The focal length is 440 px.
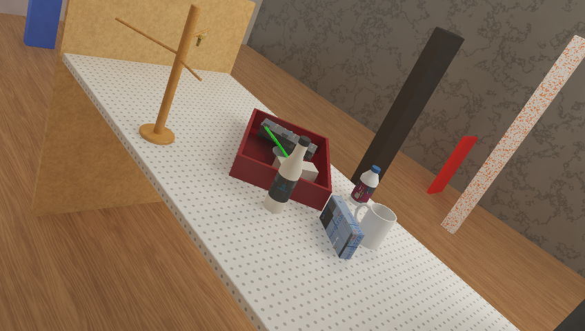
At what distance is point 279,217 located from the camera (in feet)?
3.998

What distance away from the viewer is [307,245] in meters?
1.160

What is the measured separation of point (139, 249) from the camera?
76.68 inches

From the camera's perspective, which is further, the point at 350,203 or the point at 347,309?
the point at 350,203

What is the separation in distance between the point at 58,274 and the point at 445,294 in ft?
4.553

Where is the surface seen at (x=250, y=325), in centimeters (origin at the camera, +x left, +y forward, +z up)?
(17.4, 184.5, -66.6)

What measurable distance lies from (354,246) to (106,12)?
46.22 inches

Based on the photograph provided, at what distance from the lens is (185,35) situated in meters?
1.170

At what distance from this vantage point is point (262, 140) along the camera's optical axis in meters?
1.589

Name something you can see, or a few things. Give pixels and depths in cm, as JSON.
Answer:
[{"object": "mug", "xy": [375, 224], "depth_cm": 123.4}, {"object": "box", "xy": [285, 137], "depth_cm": 148.7}, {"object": "bottle", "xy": [365, 186], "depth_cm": 142.8}]

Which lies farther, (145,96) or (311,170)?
(145,96)

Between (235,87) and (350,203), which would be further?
(235,87)

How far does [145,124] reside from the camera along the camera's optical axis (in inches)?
52.17

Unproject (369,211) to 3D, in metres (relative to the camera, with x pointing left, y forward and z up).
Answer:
(-0.218, 1.252, -0.130)

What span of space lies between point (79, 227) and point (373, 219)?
4.405ft

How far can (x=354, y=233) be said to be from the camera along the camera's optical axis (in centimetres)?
113.3

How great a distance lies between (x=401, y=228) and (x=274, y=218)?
482mm

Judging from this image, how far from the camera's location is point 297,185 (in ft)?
4.271
